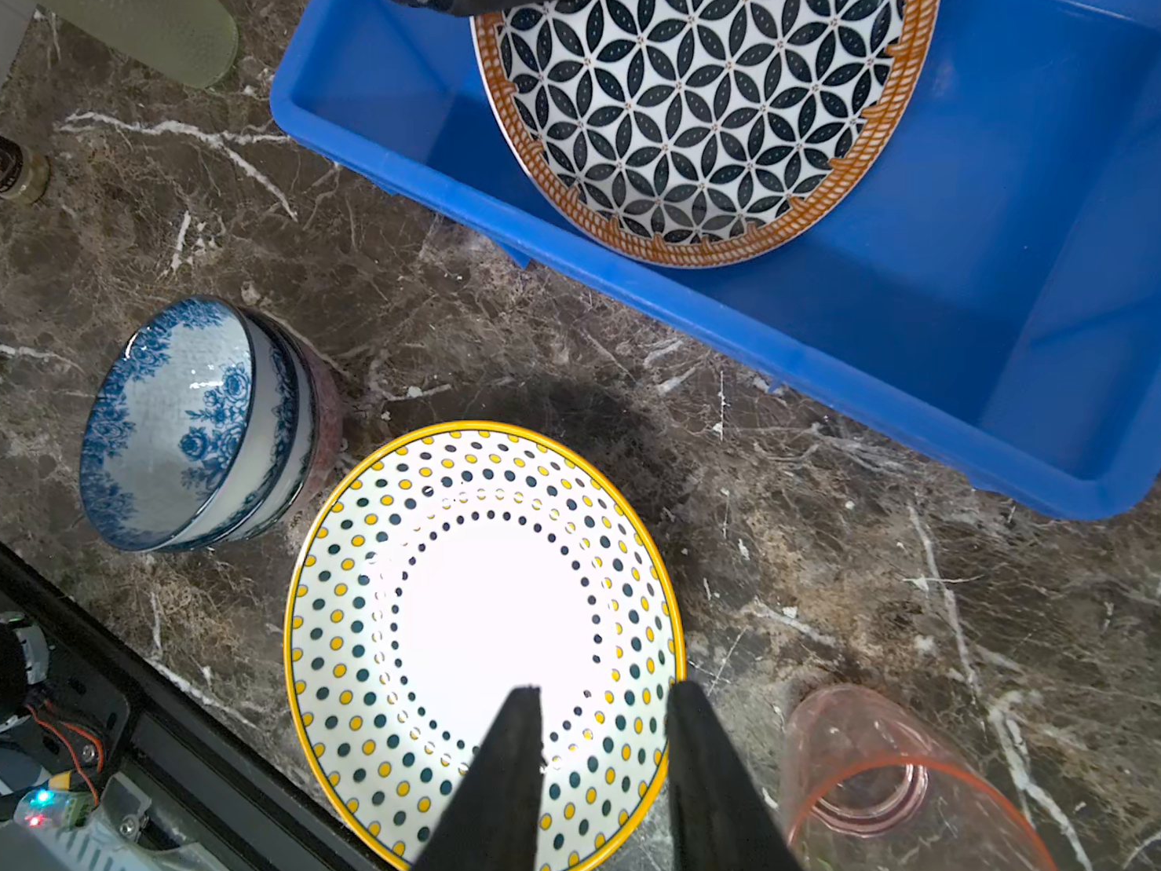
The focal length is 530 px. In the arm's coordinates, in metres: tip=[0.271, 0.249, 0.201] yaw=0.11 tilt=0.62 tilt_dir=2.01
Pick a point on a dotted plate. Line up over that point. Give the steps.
Dotted plate: at (482, 578)
Going straight down, the gripper lands at: (682, 554)
Gap right in the image ≈ -0.109 m
Gap up in the image ≈ -0.013 m
Image right, in the arm's axes = (cos(yaw), sin(yaw)) = (cos(0.11), sin(0.11)) = (0.994, 0.110)
Image up, in the arm's axes = (-sin(yaw), cos(yaw)) = (-0.110, 0.994)
Move = gap right · image right + gap up · image up = -0.109 · (0.994, 0.110) + (-0.013) · (-0.110, 0.994) = (-0.107, -0.025) m
Target = tip + move = (0.271, 0.249) + (-0.107, -0.025) = (0.164, 0.224) m
Length of the move = √((-0.107)² + (-0.025)²) = 0.110 m
Lined up before the move (within 0.02 m)? 0.110 ≥ 0.02, so no
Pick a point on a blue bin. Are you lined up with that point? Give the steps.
Blue bin: at (1089, 198)
Going straight down, the gripper lands at: (682, 554)
Gap right in the image ≈ 0.193 m
Gap up in the image ≈ 0.159 m
Image right, in the arm's axes = (cos(yaw), sin(yaw)) = (cos(0.11), sin(0.11)) = (0.994, 0.110)
Image up, in the arm's axes = (-sin(yaw), cos(yaw)) = (-0.110, 0.994)
Move = gap right · image right + gap up · image up = 0.193 · (0.994, 0.110) + 0.159 · (-0.110, 0.994) = (0.174, 0.179) m
Target = tip + move = (0.271, 0.249) + (0.174, 0.179) = (0.445, 0.428) m
Length of the move = √(0.174² + 0.179²) = 0.250 m
Lined up (within 0.02 m)? 0.250 ≥ 0.02, so no
